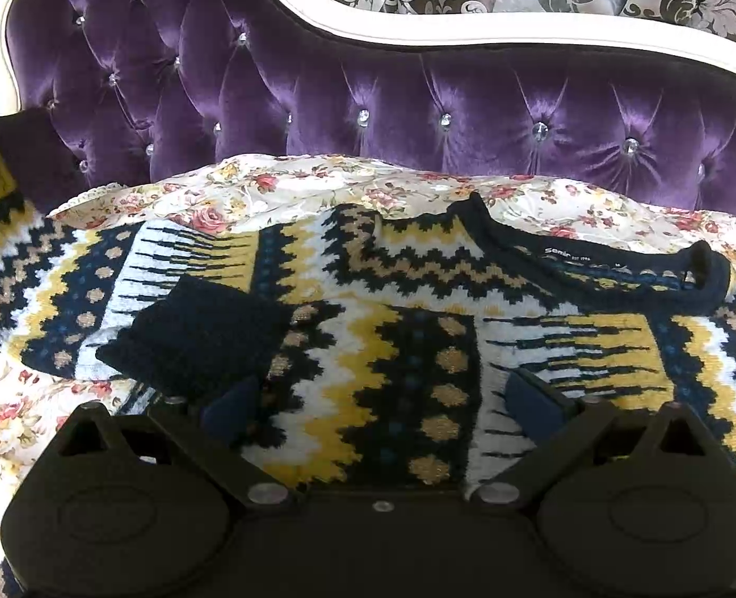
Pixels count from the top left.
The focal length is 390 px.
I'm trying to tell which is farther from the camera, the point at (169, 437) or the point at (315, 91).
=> the point at (315, 91)
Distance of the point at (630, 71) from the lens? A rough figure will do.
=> 27 centimeters
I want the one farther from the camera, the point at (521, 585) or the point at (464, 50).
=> the point at (464, 50)
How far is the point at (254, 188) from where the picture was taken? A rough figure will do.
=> 31 centimeters
